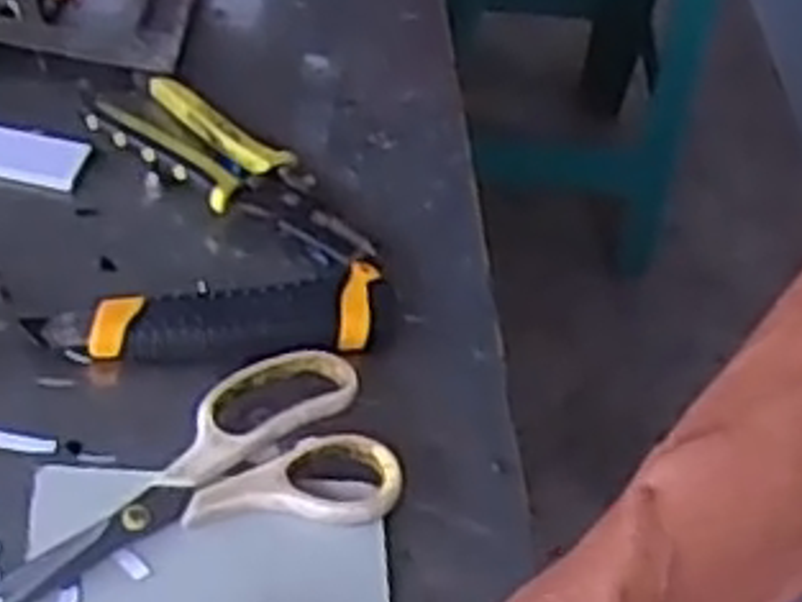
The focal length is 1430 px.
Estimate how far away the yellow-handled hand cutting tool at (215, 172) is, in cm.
69.8
